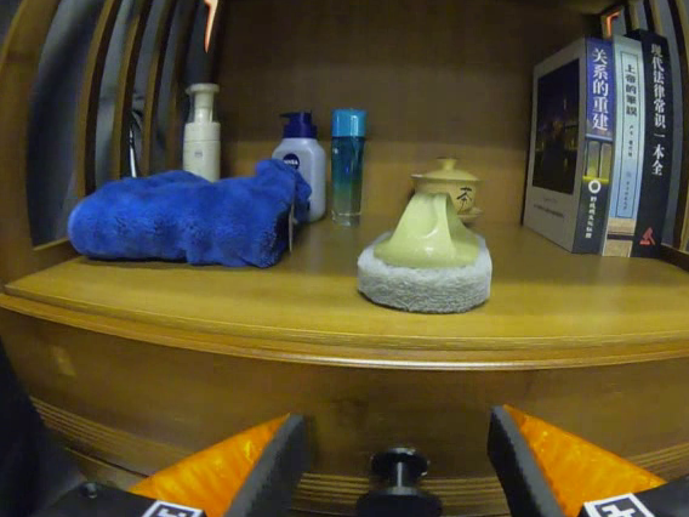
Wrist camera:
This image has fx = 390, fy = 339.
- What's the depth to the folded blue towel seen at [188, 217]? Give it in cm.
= 25.2
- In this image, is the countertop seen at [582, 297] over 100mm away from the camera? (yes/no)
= yes
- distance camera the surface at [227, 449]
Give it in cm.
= 11.7
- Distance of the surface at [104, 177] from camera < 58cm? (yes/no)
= yes
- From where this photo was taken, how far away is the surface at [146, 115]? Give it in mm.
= 376
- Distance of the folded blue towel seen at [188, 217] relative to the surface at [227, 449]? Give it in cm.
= 18.3
